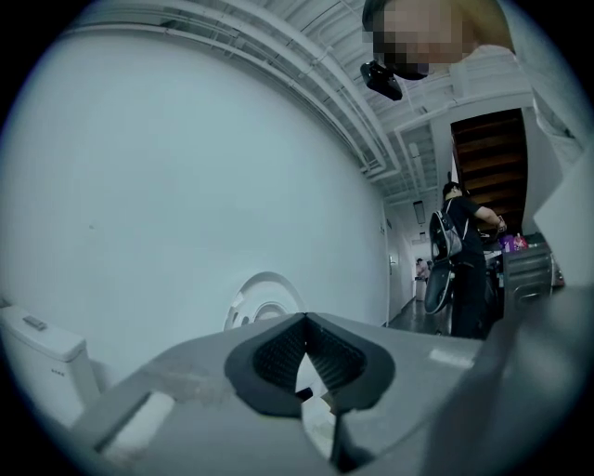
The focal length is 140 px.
<question>the depth at the lid @ 264,298, in m?</question>
<answer>Approximately 0.50 m</answer>
<question>The surface at 342,218 vs the surface at 368,220: is the first one farther from the camera? True or false?</question>
<answer>False</answer>
<question>Of the two, the surface at 388,282 and the surface at 274,191, which is closest to the camera?</question>
<answer>The surface at 274,191</answer>
<question>Does the surface at 301,148 appear closer to the camera than the surface at 383,165 in this picture? True or false?</question>
<answer>True</answer>
<question>From this vantage point, how far off is the surface at 415,316, in m?</question>
<answer>Approximately 2.21 m</answer>
<question>Estimate the real-world distance between the surface at 415,316 and the lid @ 264,298. I need it in m.</question>
<answer>Approximately 3.36 m</answer>
<question>Give me the direct distance from the surface at 383,165 to the surface at 342,218. I need it in m.</question>
<answer>Approximately 1.30 m</answer>
